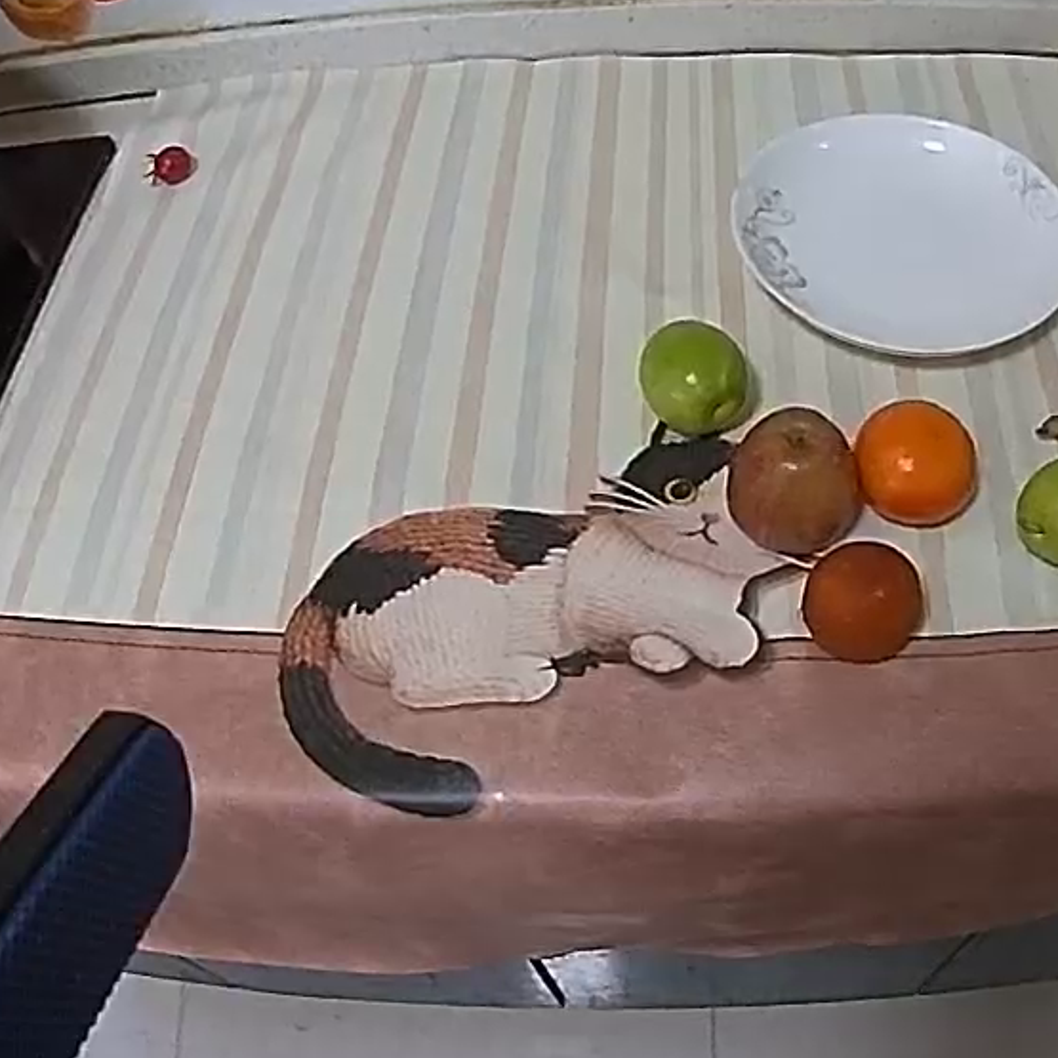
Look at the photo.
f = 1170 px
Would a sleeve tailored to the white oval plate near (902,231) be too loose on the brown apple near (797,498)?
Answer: yes
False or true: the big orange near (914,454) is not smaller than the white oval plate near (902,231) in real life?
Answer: false
